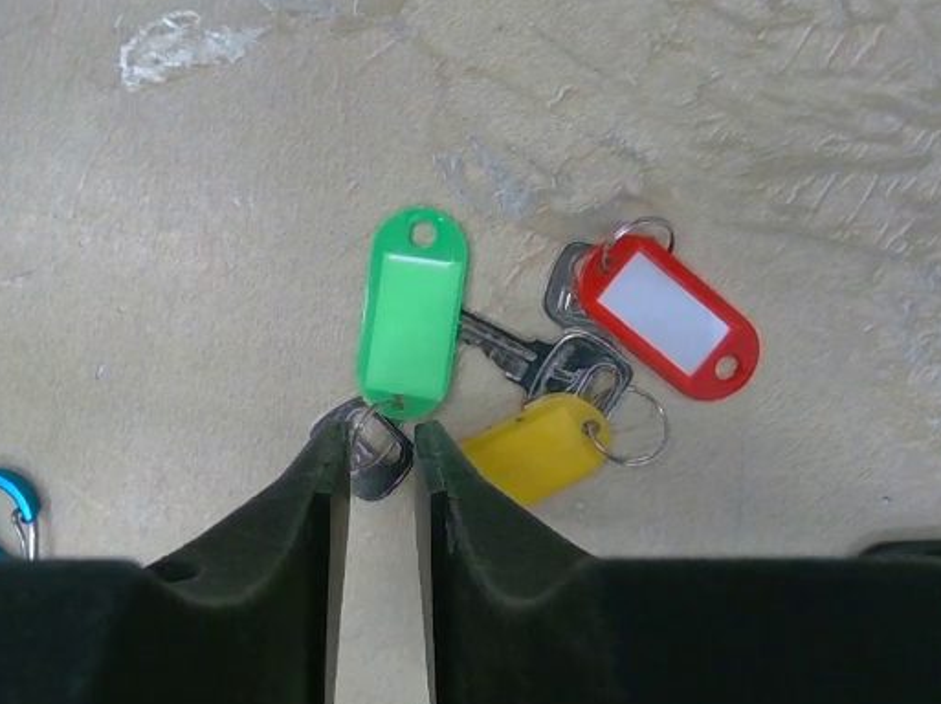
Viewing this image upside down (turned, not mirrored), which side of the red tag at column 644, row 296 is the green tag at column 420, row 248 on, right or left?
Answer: Right
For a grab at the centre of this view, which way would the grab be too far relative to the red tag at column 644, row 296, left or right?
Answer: Left
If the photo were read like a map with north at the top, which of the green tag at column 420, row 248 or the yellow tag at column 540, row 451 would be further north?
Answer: The green tag
